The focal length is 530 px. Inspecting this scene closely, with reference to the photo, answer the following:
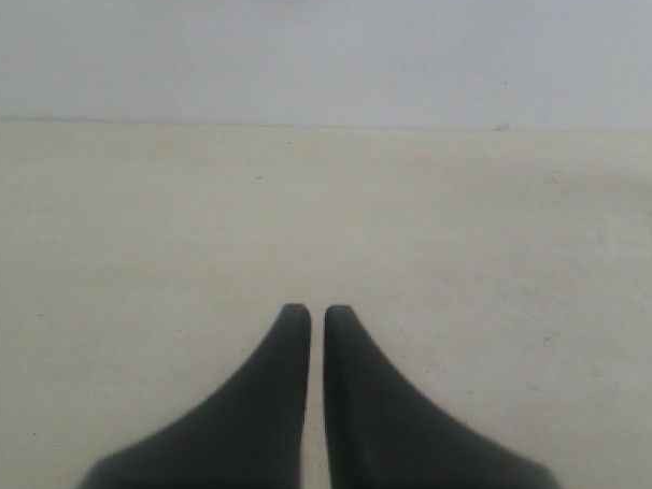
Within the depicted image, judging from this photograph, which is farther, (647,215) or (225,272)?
(647,215)

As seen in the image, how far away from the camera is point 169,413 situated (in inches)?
12.53

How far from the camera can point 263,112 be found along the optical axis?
64.0 cm

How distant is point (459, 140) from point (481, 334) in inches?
14.00

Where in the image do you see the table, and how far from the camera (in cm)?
(146, 224), 47.3 cm

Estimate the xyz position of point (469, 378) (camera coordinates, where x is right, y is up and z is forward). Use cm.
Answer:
(9.6, -9.0, 36.2)

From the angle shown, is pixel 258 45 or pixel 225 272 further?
pixel 258 45

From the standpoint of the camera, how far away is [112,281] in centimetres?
40.9

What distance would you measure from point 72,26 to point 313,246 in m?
0.353

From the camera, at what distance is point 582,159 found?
0.660 metres

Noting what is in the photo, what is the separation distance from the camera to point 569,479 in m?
0.307

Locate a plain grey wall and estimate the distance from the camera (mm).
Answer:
[328,51], 601 mm

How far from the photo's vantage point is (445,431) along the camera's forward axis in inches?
2.75

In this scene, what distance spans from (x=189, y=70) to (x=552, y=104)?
0.458 m

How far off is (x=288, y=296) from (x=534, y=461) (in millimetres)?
197

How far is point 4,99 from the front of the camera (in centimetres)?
59.3

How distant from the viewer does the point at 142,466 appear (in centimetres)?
5.6

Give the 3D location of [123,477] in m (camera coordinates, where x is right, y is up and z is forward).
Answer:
(-0.020, -0.023, 0.053)

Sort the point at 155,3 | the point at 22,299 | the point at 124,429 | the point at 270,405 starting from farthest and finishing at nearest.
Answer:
the point at 155,3 → the point at 22,299 → the point at 124,429 → the point at 270,405
